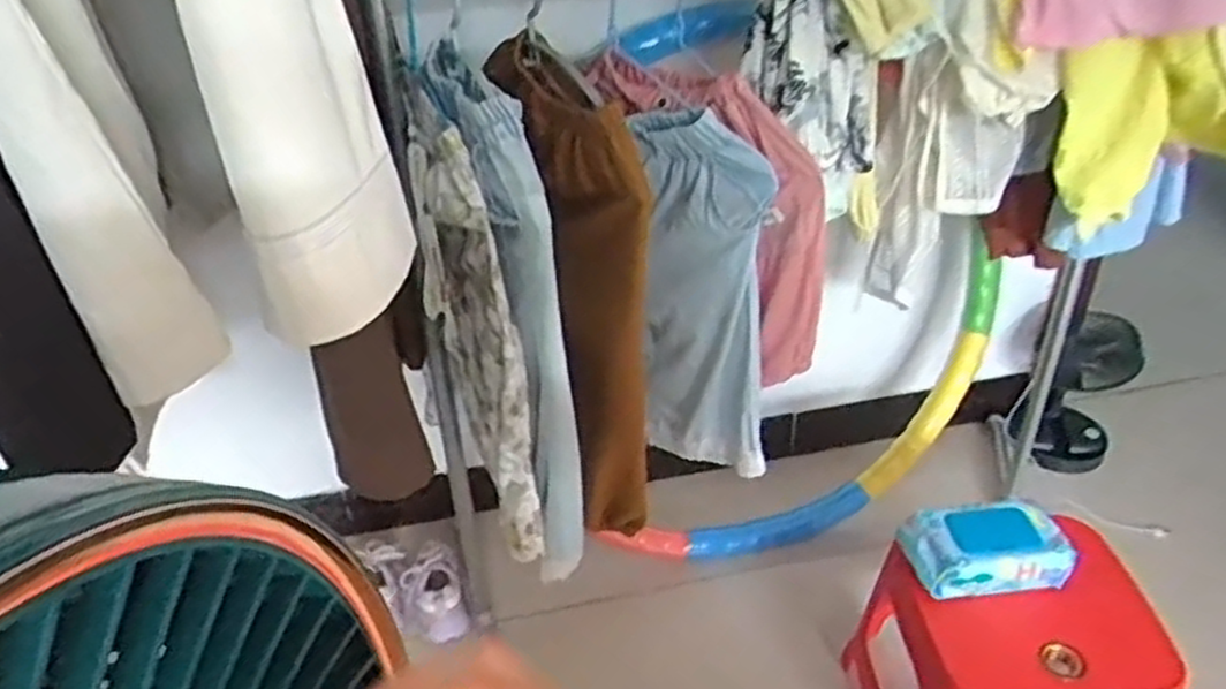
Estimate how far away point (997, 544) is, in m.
0.954
